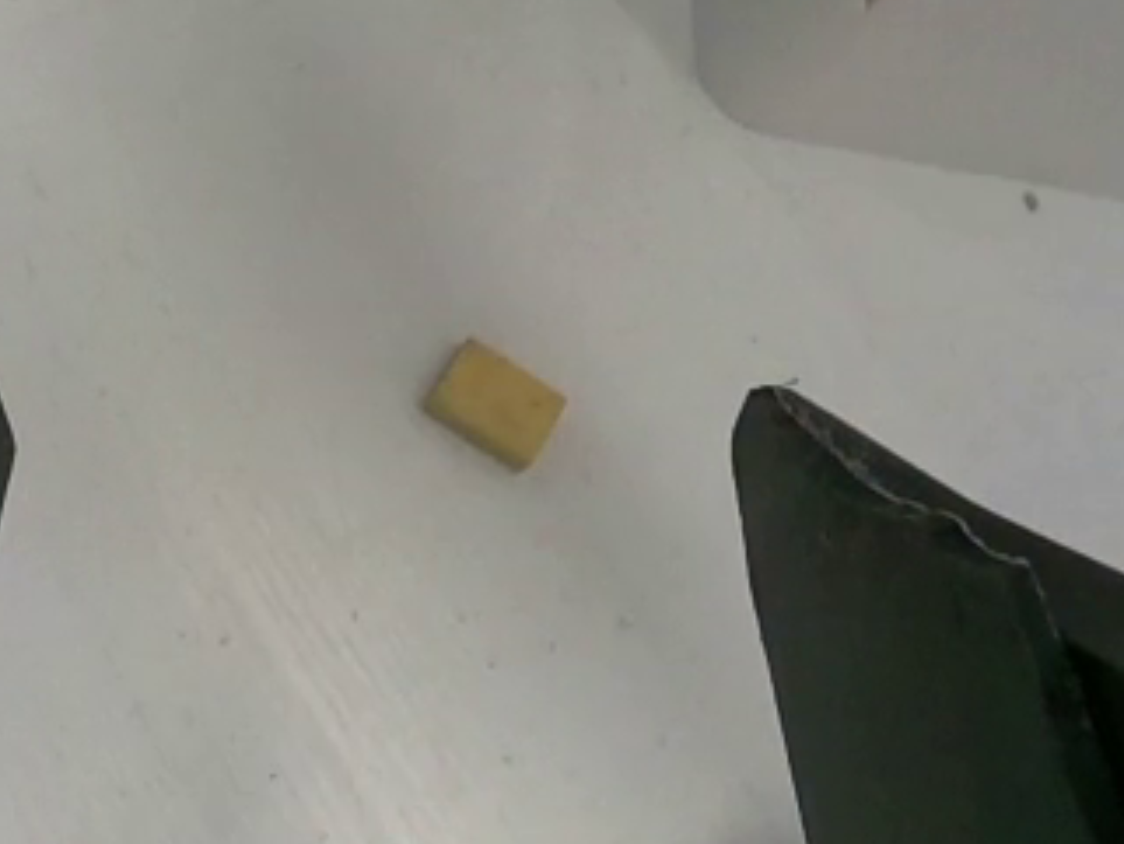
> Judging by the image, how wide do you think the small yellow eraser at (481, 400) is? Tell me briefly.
23 mm wide.
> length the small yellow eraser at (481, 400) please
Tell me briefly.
Maybe 33 mm.
